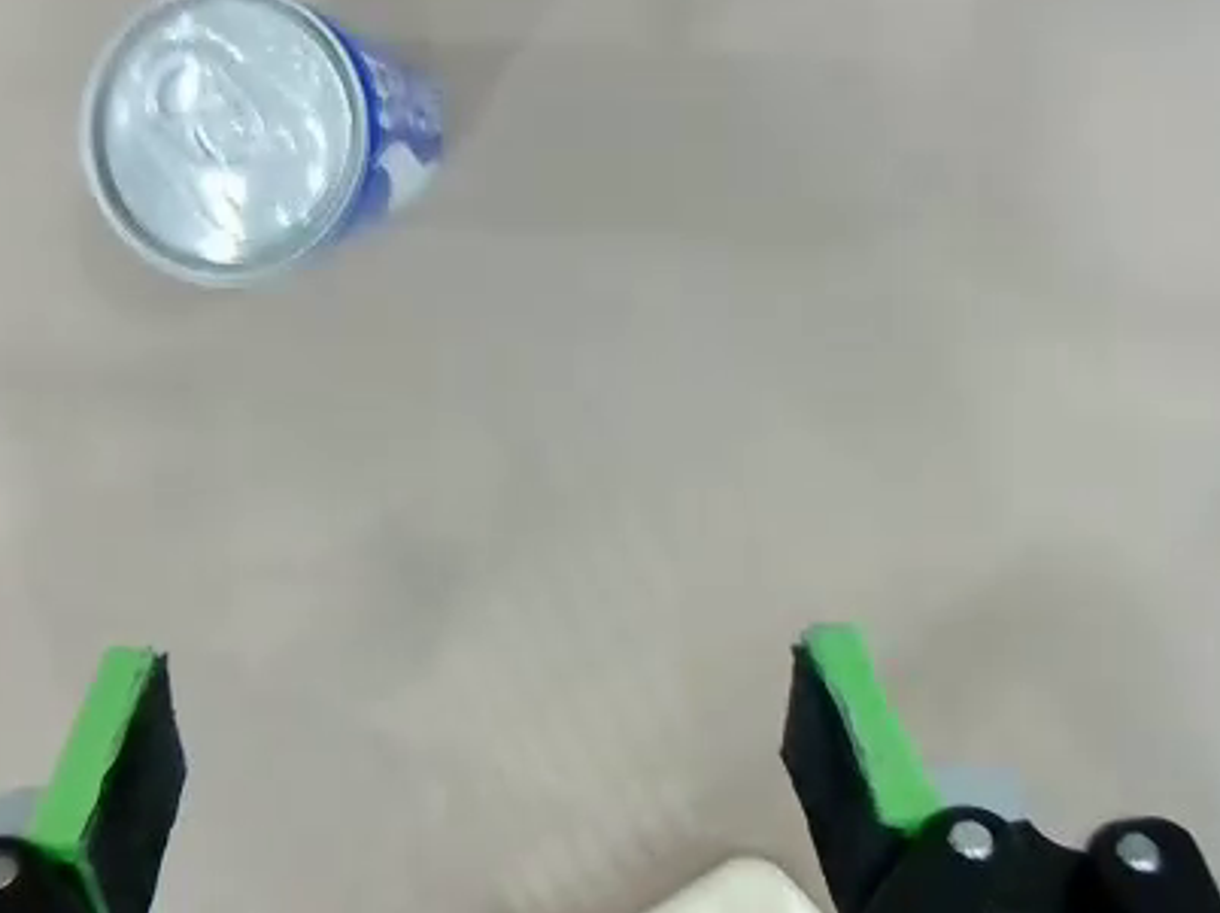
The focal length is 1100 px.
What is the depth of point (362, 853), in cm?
35.3
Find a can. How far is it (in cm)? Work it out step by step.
Position in the image: (253, 131)
Endpoints: (172, 271), (323, 19)
Apparent span = √((323 − 172)² + (271 − 19)²) = 294 px
Real span ≈ 5.2 cm
Depth = focal length × real span ÷ apparent span = 1100 × 5.2 ÷ 294 = 19.5 cm
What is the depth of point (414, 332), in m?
0.319
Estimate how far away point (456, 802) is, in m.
0.347
